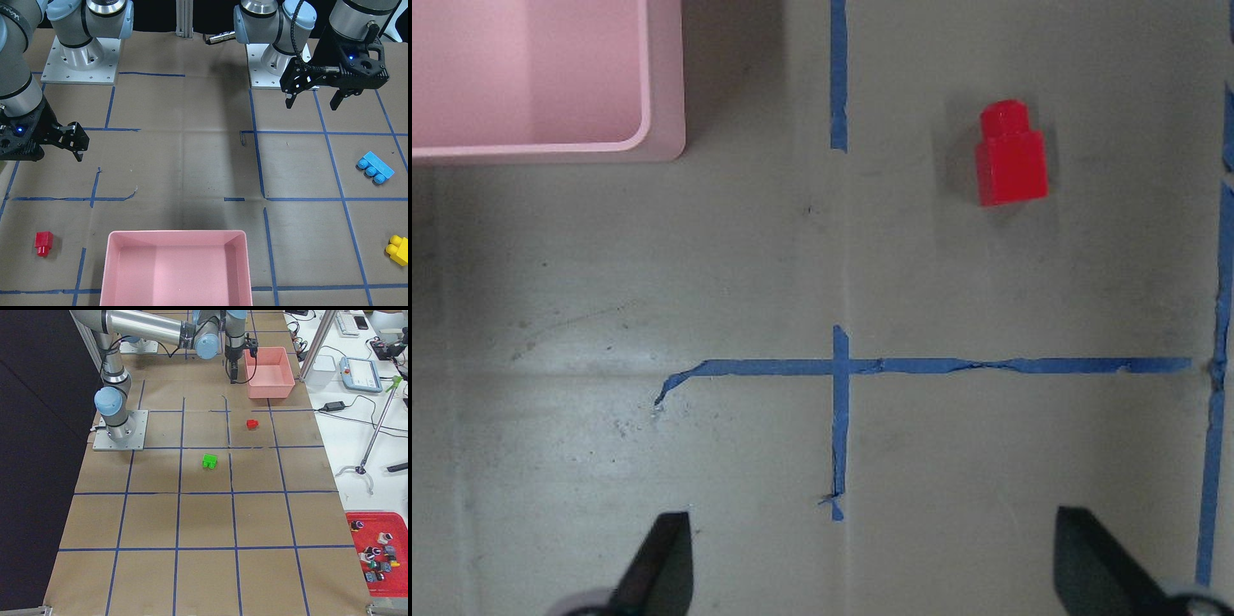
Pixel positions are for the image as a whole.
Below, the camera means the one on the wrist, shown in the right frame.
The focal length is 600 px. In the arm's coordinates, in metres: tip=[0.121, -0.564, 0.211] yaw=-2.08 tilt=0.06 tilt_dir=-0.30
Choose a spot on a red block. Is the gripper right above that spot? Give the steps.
Red block: at (1010, 154)
Spot straight below the gripper: (850, 382)
Gap right in the image ~ 0.091 m
Gap up in the image ~ 0.131 m
Image right, in the arm's axes = (cos(yaw), sin(yaw)) = (cos(-2.08), sin(-2.08)) = (-0.487, -0.873)
Image up, in the arm's axes = (-sin(yaw), cos(yaw)) = (0.873, -0.487)
Move = gap right * image right + gap up * image up = 0.091 * (-0.487, -0.873) + 0.131 * (0.873, -0.487) = (0.070, -0.143) m
New position = tip + move = (0.121, -0.564) + (0.070, -0.143) = (0.191, -0.707) m
Length of the move = sqrt(0.070**2 + (-0.143)**2) = 0.159 m
Lined up (within 0.02 m)? 0.159 >= 0.02, so no
